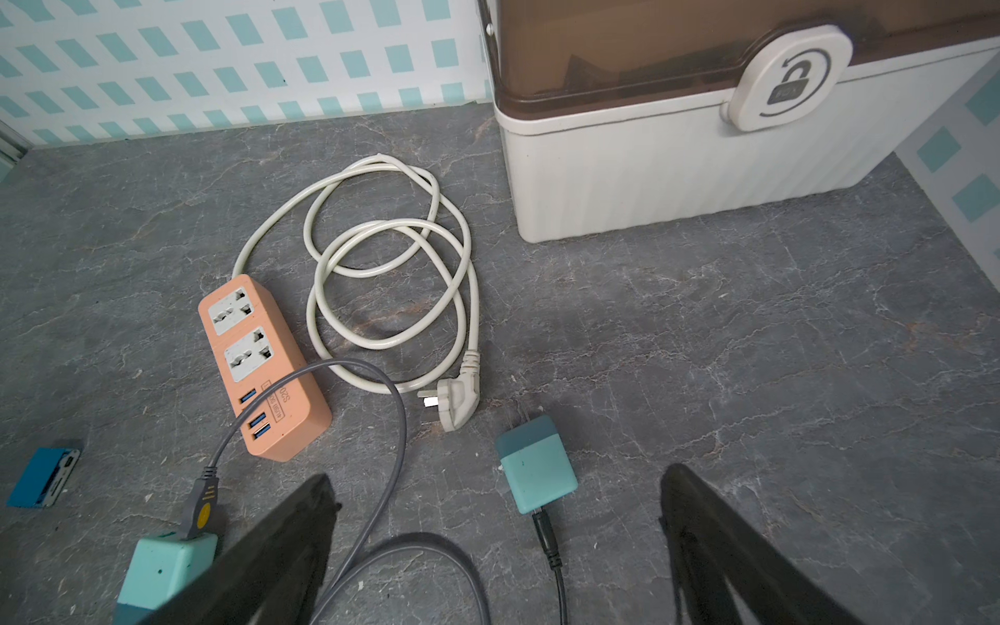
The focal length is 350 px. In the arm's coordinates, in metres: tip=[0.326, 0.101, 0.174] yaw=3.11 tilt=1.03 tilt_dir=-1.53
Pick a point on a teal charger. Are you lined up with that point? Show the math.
Teal charger: at (539, 474)
Going straight down, the gripper lands at: (523, 525)
Gap right in the image ≈ 0.013 m
Gap up in the image ≈ 0.025 m
Image right, in the arm's axes = (cos(yaw), sin(yaw)) = (cos(3.11), sin(3.11)) = (-1.000, 0.032)
Image up, in the arm's axes = (-sin(yaw), cos(yaw)) = (-0.032, -1.000)
Move = gap right * image right + gap up * image up = 0.013 * (-1.000, 0.032) + 0.025 * (-0.032, -1.000) = (-0.014, -0.025) m
New position = tip + move = (0.326, 0.101) + (-0.014, -0.025) = (0.312, 0.076) m
Distance to move = sqrt((-0.014)^2 + (-0.025)^2) = 0.029 m
Lined up (within 0.02 m)? 0.029 >= 0.02, so no
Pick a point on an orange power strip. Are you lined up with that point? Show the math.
Orange power strip: at (254, 348)
Going straight down, the gripper lands at: (523, 525)
Gap right in the image ≈ -0.213 m
Gap up in the image ≈ 0.113 m
Image right, in the arm's axes = (cos(yaw), sin(yaw)) = (cos(3.11), sin(3.11)) = (-1.000, 0.032)
Image up, in the arm's axes = (-sin(yaw), cos(yaw)) = (-0.032, -1.000)
Move = gap right * image right + gap up * image up = -0.213 * (-1.000, 0.032) + 0.113 * (-0.032, -1.000) = (0.209, -0.120) m
New position = tip + move = (0.326, 0.101) + (0.209, -0.120) = (0.535, -0.019) m
Distance to move = sqrt(0.209^2 + (-0.120)^2) = 0.241 m
Lined up (within 0.02 m)? 0.241 >= 0.02, so no
